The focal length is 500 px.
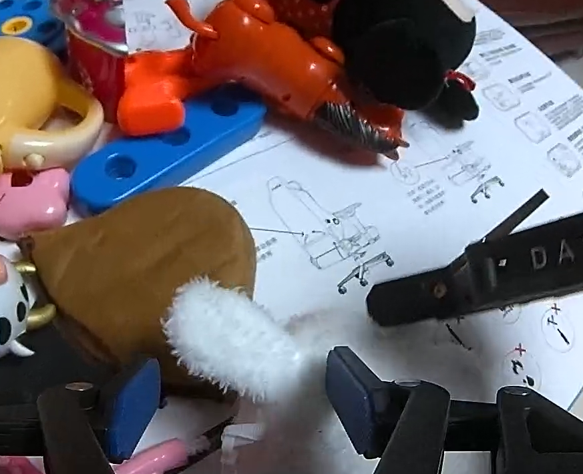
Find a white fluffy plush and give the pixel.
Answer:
(225,346)

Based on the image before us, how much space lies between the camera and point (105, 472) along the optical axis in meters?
0.067

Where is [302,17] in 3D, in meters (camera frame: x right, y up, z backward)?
(0.010, 0.151, -0.321)

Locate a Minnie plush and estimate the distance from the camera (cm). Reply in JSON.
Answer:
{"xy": [393, 25], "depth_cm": 26.7}

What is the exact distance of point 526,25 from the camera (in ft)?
3.225

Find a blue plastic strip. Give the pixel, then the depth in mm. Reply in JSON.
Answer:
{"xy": [165, 152], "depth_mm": 267}

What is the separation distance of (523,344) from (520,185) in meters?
0.134

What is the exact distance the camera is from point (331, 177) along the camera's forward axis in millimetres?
310

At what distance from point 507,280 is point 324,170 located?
0.187m

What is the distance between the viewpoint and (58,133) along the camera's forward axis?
236mm

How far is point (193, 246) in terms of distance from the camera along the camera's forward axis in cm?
22.8

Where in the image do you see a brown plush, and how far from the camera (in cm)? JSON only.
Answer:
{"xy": [152, 259], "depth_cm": 22.0}

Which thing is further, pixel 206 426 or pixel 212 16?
pixel 212 16

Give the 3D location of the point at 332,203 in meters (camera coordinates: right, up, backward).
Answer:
(0.024, 0.020, -0.298)

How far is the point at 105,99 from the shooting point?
0.270 m

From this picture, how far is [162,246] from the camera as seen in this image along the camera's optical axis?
224mm

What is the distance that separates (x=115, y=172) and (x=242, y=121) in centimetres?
8.1

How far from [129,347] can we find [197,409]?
0.043 meters

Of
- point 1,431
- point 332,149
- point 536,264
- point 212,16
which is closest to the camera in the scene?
point 1,431

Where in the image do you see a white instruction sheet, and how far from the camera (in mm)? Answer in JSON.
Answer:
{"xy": [525, 125], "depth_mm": 403}

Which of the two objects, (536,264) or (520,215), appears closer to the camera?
(536,264)

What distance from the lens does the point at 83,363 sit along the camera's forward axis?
206mm

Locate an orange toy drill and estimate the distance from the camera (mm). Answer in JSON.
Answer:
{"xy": [264, 58], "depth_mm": 271}
